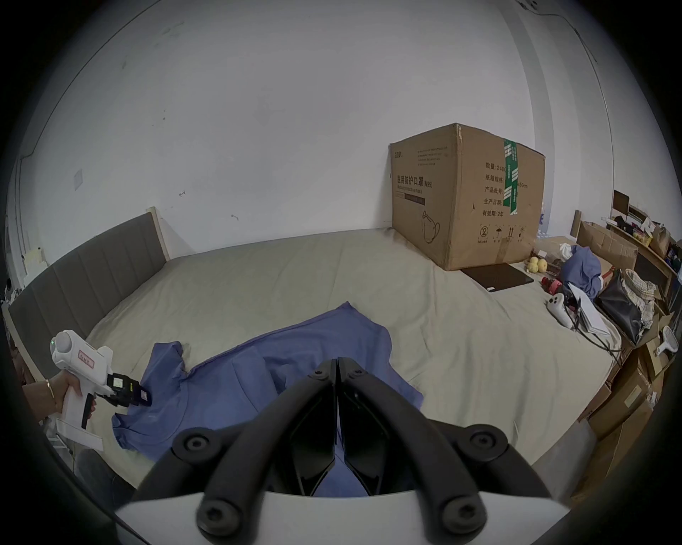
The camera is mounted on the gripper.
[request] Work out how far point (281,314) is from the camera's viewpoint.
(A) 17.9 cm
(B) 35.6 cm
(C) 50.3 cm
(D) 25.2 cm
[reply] C
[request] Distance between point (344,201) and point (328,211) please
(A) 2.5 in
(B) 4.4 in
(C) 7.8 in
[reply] B
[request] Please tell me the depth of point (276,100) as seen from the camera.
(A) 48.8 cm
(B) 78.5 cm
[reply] B
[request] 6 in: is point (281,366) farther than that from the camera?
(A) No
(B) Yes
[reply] B
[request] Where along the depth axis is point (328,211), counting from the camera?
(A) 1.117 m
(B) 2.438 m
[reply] A
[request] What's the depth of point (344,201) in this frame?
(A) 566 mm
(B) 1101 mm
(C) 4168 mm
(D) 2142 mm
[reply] B
